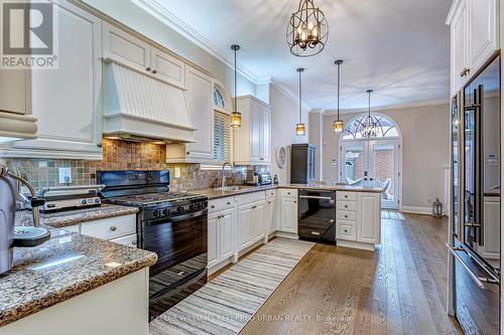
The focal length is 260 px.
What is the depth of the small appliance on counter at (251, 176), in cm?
468.8
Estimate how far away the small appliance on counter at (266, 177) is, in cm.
468.4
